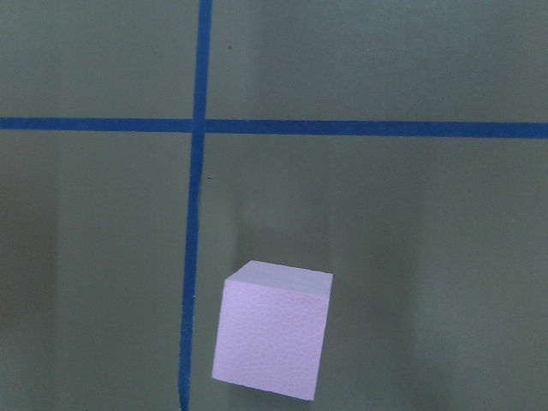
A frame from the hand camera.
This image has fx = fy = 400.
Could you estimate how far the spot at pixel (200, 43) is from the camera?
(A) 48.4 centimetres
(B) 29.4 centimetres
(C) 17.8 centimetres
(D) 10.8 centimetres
(B) 29.4 centimetres
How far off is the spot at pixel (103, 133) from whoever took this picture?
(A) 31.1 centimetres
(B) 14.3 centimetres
(A) 31.1 centimetres
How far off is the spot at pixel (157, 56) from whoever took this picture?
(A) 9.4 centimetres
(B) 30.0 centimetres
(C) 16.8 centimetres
(B) 30.0 centimetres
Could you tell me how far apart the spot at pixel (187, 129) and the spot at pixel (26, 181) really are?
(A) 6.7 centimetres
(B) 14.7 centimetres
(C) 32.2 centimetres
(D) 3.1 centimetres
(B) 14.7 centimetres
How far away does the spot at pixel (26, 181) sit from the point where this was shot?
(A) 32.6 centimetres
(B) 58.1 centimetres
(A) 32.6 centimetres
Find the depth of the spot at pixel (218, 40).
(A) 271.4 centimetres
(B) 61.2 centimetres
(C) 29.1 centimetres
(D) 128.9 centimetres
(C) 29.1 centimetres
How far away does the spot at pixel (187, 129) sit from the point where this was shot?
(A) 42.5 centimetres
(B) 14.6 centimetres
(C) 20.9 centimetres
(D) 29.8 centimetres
(D) 29.8 centimetres
